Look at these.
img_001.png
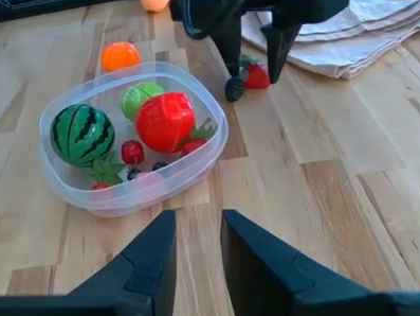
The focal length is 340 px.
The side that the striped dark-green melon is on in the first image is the left.
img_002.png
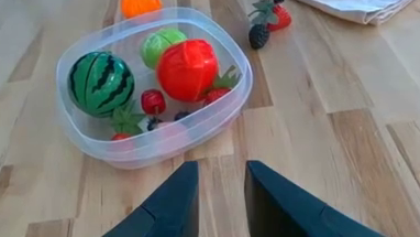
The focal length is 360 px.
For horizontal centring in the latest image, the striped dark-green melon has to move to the right.
